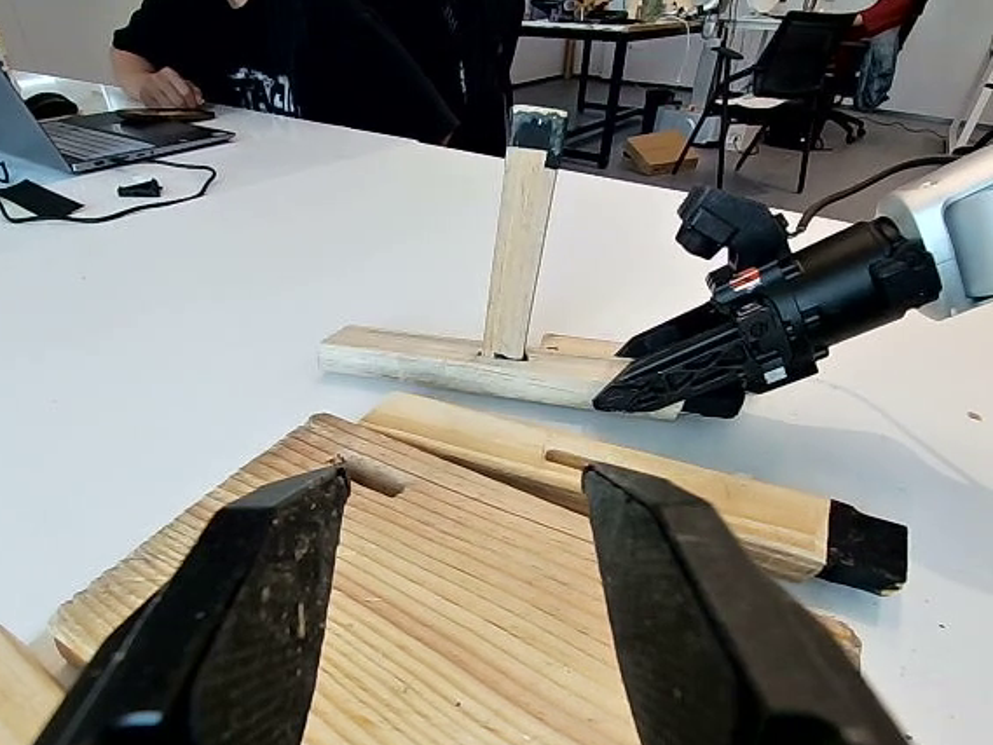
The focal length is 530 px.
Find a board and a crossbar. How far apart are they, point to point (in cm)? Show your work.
Board: at (437, 623), depth ≈ 18.2 cm
Crossbar: at (520, 236), depth ≈ 28.3 cm
Offset across the image ≈ 17.9 cm
Depth offset = 28.3 - 18.2 = 10.1 cm
Total distance = √(offset across the image² + depth offset²) = √(17.9² + 10.1²) = 20.6 cm
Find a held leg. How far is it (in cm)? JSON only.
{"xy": [417, 358], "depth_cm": 32.1}
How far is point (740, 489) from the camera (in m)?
0.23
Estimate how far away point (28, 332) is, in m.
0.37
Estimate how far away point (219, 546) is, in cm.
6.8
